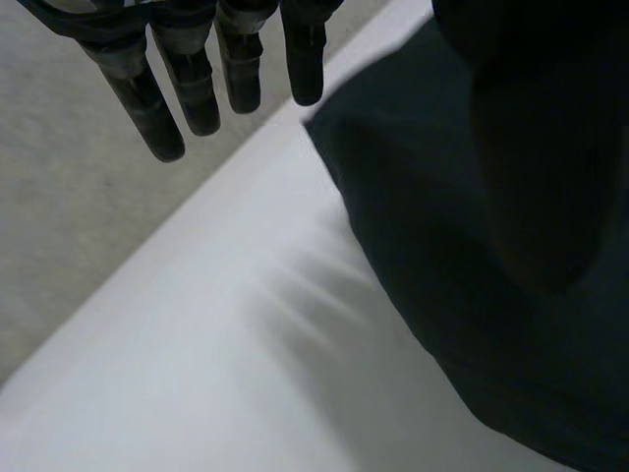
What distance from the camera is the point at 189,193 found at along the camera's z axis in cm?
64.4

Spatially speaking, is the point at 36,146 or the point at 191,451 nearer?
the point at 191,451

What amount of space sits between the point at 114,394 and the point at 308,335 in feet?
0.712

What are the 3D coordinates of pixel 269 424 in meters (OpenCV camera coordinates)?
(-0.027, 0.109, 0.226)

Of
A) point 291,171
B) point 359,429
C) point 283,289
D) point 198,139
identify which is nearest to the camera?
point 359,429

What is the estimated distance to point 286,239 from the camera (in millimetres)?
355

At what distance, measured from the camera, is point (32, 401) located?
0.457 meters

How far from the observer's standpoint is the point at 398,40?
547 millimetres

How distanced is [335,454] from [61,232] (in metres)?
0.548

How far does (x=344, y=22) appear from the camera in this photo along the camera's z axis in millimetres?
716

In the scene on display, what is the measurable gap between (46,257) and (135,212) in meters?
0.137

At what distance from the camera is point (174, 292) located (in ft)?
1.384

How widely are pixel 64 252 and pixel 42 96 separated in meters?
0.219

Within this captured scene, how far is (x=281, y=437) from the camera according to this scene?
0.215 meters

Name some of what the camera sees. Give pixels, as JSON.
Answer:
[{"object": "cloth", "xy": [472, 296]}]

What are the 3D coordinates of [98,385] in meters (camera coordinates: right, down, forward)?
(-0.216, 0.146, 0.382)

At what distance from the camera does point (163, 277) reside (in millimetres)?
470

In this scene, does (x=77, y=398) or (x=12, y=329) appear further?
(x=12, y=329)
